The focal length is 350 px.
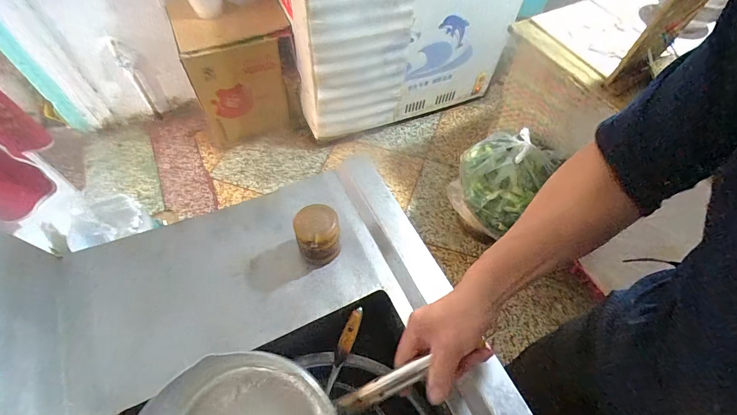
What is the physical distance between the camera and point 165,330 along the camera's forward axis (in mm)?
520

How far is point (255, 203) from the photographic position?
2.221ft

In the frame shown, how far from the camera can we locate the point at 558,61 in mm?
977

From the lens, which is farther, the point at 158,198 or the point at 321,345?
the point at 158,198

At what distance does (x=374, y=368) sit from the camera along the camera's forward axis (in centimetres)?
62.9

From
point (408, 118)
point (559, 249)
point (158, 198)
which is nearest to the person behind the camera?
point (559, 249)

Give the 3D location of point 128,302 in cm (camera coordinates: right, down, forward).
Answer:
(-36.3, 14.4, 53.4)

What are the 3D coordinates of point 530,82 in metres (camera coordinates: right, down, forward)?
(0.530, -0.411, 1.157)

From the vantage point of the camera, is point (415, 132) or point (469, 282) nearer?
point (469, 282)

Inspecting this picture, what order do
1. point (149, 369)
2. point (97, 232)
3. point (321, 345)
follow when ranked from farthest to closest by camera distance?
point (97, 232)
point (321, 345)
point (149, 369)

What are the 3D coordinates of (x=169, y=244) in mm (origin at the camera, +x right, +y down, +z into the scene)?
(-342, 64, 606)

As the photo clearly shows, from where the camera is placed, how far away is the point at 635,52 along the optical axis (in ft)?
2.793

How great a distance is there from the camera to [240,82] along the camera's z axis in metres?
1.530

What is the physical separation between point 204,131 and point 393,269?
4.604 ft

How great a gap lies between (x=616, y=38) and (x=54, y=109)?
2249 millimetres

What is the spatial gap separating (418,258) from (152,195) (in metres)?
1.411

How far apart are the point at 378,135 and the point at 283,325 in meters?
1.432

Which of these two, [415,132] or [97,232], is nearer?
[97,232]

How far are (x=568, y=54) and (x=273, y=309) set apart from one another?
1.004 meters

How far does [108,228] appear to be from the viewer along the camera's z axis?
856 millimetres

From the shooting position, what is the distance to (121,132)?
1688 mm

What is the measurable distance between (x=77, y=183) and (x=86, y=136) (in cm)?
22.0

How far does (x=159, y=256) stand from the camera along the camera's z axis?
0.591 meters
